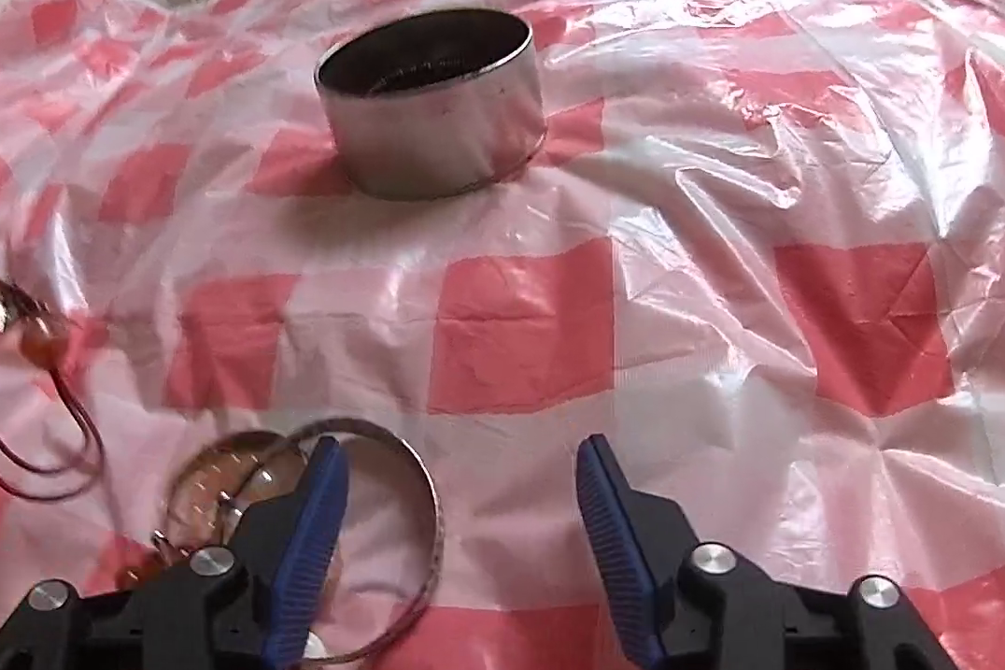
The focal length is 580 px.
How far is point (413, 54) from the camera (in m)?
0.265
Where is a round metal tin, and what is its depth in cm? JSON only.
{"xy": [431, 106], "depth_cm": 20.5}
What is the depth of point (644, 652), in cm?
6.8
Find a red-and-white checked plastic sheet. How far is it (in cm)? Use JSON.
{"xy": [740, 339], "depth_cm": 14.0}
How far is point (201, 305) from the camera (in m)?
0.217
